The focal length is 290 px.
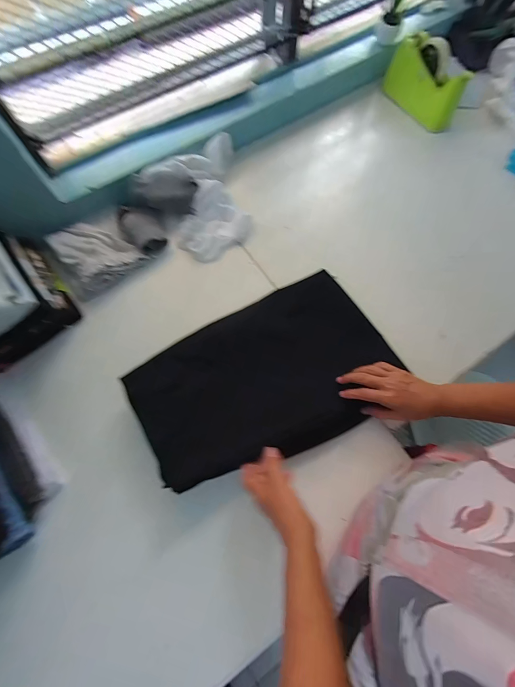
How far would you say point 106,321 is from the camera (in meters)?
0.541

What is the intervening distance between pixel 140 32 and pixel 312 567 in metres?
0.880

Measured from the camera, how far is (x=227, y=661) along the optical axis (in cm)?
42.7

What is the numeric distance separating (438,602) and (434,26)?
1235mm

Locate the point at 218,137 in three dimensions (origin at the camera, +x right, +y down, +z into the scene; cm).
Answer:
(-8.0, -43.0, 60.5)

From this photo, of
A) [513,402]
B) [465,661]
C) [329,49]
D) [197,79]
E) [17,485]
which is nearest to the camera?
[465,661]

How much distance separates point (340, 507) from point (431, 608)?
32.7 cm

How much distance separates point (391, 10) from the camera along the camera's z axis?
2.155ft

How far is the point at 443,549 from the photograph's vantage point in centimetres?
18.9

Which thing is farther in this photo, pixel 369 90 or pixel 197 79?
pixel 369 90

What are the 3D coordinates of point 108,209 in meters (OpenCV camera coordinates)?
(-0.297, -0.267, 0.580)

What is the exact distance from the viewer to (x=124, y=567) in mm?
481

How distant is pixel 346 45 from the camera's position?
2.334 feet

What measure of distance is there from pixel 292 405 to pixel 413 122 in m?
0.780

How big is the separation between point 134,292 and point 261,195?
353mm

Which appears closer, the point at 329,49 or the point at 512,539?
the point at 512,539

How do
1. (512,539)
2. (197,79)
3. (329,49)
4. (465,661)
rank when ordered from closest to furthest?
(465,661) → (512,539) → (197,79) → (329,49)

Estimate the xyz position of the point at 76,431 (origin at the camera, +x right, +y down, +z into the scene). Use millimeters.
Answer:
(-304, 148, 487)

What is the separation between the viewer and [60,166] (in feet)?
1.826

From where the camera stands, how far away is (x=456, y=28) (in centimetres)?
78.6

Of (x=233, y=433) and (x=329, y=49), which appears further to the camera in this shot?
(x=329, y=49)

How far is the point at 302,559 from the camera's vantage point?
31.0 centimetres

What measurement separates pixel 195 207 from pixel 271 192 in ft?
0.584
